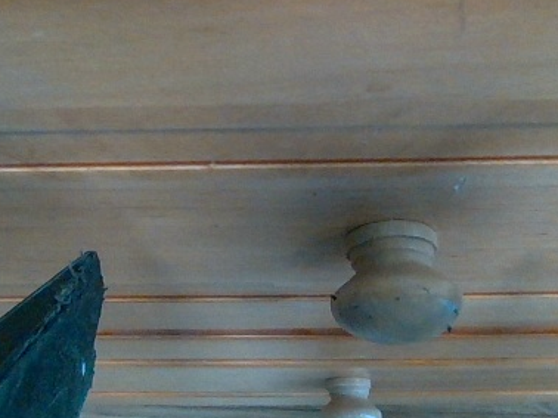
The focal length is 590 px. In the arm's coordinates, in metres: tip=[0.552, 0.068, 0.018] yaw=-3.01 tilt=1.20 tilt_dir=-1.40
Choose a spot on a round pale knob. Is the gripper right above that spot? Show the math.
Round pale knob: at (350, 415)
Where the gripper would land: (330, 267)
Offset right in the picture ~ 0.008 m
Offset up in the picture ~ 0.013 m (as if seen from straight overhead; perspective puts the point's pixel below the landing spot)
Picture right, in the arm's axes = (cos(yaw), sin(yaw)) = (cos(-3.01), sin(-3.01)) = (-0.991, -0.131)
Picture up, in the arm's axes = (-sin(yaw), cos(yaw)) = (0.131, -0.991)
Move = offset right * picture right + offset up * picture up = 0.008 * (-0.991, -0.131) + 0.013 * (0.131, -0.991) = (-0.006, -0.014) m
Target = tip + move = (0.552, 0.068) + (-0.006, -0.014) = (0.546, 0.054) m
Distance to move = sqrt((-0.006)**2 + (-0.014)**2) = 0.015 m
Lined up (within 0.02 m)? 0.015 < 0.02, so yes
